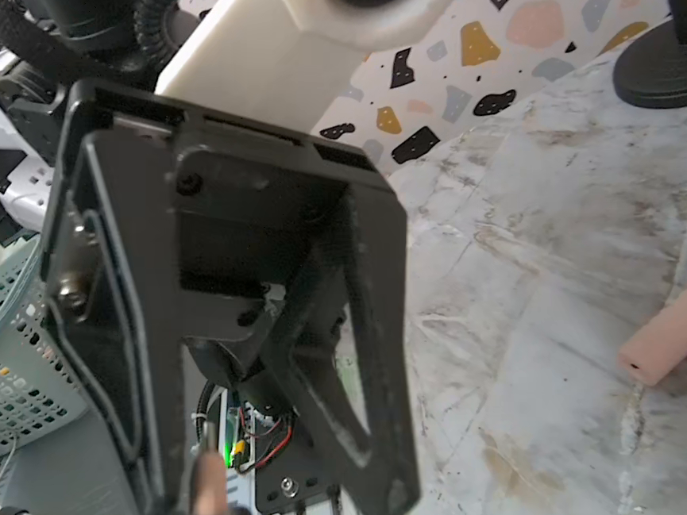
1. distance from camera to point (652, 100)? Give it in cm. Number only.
52.8
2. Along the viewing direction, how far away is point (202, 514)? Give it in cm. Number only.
8.7
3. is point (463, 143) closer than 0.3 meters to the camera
No.
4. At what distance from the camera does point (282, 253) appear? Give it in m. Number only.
0.175
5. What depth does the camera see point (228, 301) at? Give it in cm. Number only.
17.0
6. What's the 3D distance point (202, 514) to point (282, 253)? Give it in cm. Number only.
9.8
